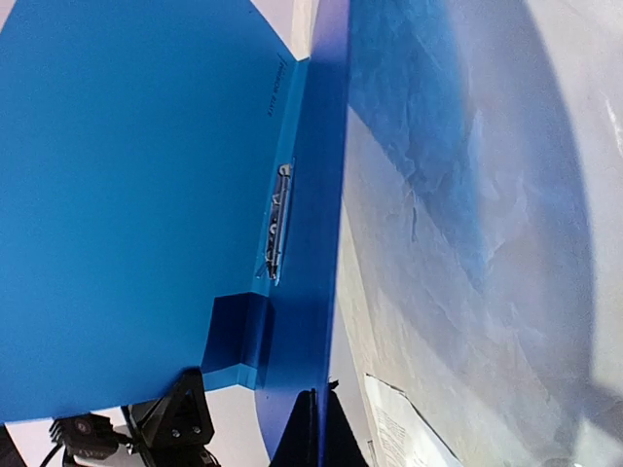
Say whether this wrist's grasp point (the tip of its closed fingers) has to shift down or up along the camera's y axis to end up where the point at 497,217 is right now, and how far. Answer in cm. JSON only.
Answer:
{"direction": "up", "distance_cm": 5.7}

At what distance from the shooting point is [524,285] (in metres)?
0.082

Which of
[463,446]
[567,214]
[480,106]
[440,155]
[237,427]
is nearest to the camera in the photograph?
[567,214]

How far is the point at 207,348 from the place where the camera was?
0.235 m

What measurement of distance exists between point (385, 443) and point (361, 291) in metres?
0.241

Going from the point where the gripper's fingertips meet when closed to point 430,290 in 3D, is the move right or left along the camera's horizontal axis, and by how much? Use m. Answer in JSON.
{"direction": "right", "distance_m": 0.056}

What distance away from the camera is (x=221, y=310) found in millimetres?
240

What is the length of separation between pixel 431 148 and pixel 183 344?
0.663 ft

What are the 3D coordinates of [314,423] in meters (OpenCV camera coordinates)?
(0.000, 0.048, 0.074)

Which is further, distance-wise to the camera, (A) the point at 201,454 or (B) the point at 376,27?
(A) the point at 201,454

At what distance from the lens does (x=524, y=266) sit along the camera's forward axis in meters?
0.081

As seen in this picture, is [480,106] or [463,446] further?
[463,446]

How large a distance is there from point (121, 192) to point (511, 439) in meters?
0.215

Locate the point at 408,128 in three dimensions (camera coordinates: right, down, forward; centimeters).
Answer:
(4.1, -4.5, 13.4)

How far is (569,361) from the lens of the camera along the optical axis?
0.064 meters

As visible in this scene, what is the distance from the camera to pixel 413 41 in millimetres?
106

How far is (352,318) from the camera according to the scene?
0.432 metres

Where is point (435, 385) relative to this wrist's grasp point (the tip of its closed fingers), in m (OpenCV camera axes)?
(0.069, 0.035, 0.074)

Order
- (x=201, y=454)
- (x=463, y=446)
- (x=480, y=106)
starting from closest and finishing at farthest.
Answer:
(x=480, y=106) → (x=463, y=446) → (x=201, y=454)

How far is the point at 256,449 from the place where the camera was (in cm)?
57.6

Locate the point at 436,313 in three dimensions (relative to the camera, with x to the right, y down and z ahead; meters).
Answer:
(0.060, 0.039, 0.151)

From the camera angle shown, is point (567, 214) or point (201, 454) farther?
point (201, 454)

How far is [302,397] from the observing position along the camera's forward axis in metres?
0.086

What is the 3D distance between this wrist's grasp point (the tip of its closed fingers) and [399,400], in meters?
0.207

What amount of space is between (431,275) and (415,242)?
20mm

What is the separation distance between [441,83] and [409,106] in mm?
29

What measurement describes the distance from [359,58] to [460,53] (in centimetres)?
9.3
